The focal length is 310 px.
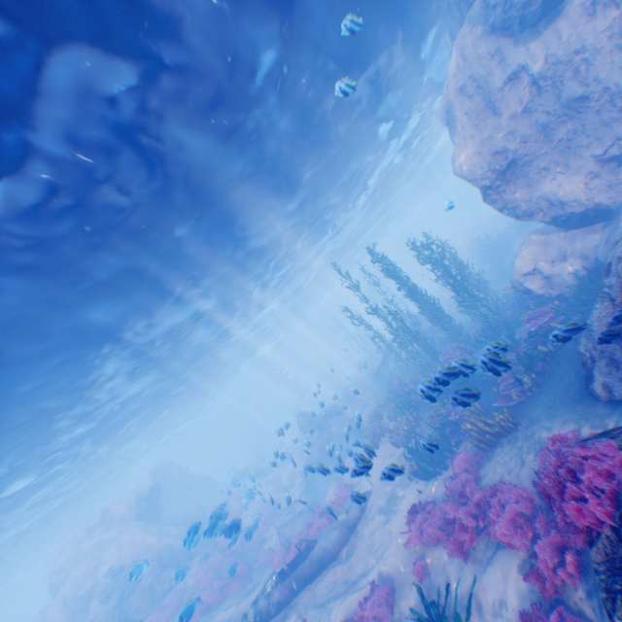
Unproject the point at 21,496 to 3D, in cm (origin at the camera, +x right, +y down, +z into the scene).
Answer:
(-1903, 1219, 2047)

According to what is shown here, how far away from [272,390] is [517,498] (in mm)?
68090

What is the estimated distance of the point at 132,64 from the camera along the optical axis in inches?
255

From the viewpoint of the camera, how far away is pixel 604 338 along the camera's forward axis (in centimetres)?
563

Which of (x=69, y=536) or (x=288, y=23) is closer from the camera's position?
(x=288, y=23)

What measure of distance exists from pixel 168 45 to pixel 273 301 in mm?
25134

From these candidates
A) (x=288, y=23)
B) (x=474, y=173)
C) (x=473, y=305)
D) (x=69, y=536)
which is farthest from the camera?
(x=69, y=536)

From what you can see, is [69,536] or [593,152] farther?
[69,536]

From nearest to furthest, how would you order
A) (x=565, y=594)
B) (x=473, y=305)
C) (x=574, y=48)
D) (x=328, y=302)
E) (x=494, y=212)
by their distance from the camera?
(x=565, y=594), (x=574, y=48), (x=473, y=305), (x=494, y=212), (x=328, y=302)

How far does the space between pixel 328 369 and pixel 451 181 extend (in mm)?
50902

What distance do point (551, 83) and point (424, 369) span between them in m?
11.8

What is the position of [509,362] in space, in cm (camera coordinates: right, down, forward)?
(612, 160, 958)

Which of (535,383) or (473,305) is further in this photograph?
(473,305)

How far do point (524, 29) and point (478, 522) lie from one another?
47.7 ft

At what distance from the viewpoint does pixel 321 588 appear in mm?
10469

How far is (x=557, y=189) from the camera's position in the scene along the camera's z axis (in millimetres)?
10234

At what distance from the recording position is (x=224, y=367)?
38.2 metres

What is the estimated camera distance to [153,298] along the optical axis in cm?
1403

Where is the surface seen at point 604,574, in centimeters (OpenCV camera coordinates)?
(338, 303, 357)

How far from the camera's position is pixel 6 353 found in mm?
9961

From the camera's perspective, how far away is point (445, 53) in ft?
56.8

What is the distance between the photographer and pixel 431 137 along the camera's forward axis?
94.2 ft

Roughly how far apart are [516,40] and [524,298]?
31.5ft
